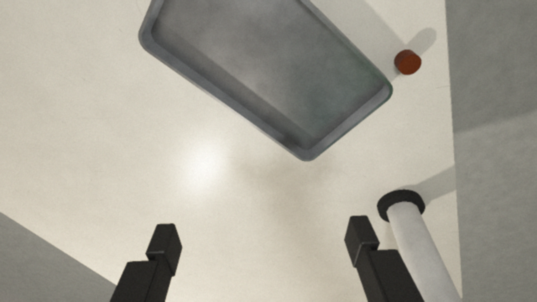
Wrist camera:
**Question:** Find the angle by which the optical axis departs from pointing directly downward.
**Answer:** 38°

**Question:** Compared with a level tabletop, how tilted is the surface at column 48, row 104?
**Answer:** 0°

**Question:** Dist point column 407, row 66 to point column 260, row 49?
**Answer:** 205mm

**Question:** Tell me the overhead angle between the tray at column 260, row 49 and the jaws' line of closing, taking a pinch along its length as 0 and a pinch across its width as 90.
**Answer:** 39°

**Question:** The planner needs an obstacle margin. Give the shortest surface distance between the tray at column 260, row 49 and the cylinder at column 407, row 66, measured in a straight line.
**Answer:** 17mm

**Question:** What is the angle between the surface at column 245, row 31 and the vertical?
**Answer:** 90°

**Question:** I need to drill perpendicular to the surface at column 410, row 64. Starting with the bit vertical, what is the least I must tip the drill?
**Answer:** 0°

